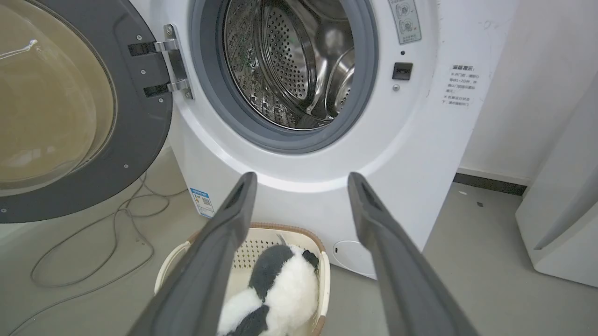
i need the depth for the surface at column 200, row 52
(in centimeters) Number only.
41.7

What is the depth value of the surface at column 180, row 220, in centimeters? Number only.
75.0

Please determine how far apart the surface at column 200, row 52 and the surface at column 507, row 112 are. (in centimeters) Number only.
82.2

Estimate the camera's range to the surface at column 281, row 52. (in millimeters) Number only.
724

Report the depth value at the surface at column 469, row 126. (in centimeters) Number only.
28.1

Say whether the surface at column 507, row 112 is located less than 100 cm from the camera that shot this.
yes

